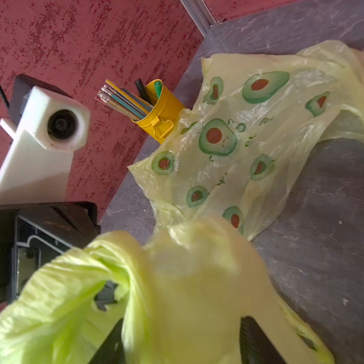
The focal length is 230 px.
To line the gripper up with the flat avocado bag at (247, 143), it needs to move 10.3 centimeters to the right.
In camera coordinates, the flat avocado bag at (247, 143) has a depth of 37.0 centimeters.
